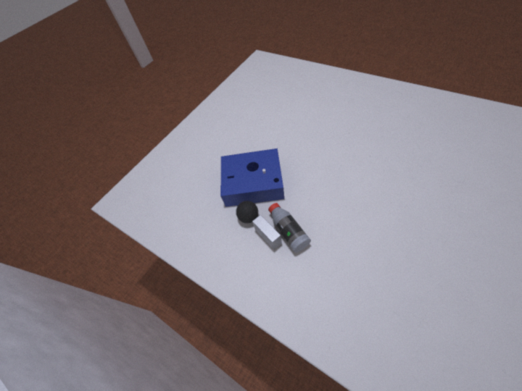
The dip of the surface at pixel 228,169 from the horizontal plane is 0 degrees.
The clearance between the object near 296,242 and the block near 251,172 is 26 mm.
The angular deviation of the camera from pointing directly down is 33 degrees.
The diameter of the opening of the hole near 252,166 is 33 mm.
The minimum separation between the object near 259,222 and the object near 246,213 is 11 mm.
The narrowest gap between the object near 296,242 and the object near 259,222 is 8 mm.
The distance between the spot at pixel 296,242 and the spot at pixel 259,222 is 97 mm.
